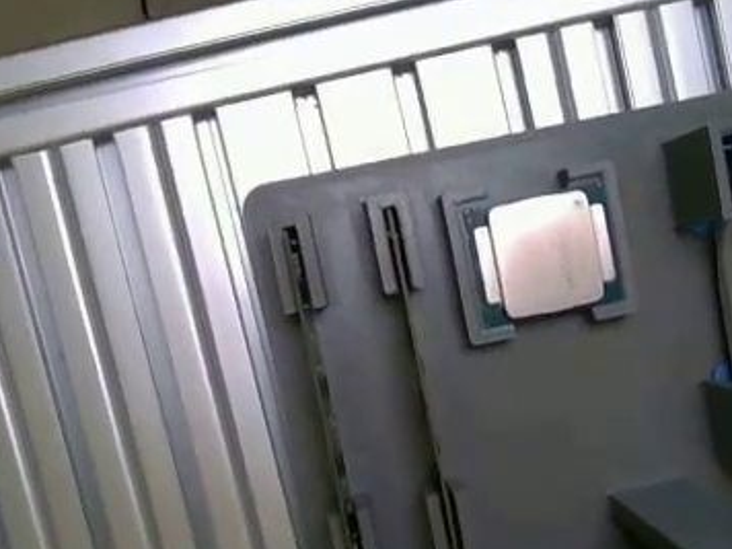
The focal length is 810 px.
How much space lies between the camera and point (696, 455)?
0.316 meters

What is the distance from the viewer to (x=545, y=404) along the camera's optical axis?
0.313 m

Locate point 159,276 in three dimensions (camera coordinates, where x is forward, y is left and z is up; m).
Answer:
(0.316, 0.081, -0.001)

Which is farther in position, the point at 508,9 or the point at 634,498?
the point at 508,9

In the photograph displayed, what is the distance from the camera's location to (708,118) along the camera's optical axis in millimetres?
321

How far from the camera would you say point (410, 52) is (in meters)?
0.323

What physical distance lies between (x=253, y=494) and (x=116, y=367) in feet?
0.243

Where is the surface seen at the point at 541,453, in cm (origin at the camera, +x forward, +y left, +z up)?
(31.2, -6.8, -7.0)

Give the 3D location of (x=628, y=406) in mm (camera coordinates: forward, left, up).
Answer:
(315, -102, -52)

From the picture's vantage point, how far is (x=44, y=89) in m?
0.319

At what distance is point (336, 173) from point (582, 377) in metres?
0.123

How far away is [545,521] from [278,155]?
177mm

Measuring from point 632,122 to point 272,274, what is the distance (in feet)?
0.491

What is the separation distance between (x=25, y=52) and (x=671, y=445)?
29.3 cm

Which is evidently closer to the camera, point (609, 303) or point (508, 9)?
point (609, 303)

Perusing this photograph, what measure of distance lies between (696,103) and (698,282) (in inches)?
2.71

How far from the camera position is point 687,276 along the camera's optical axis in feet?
1.042

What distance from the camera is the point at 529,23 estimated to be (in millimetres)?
326

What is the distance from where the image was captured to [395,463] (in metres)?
0.308

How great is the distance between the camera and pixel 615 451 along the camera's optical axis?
314 millimetres
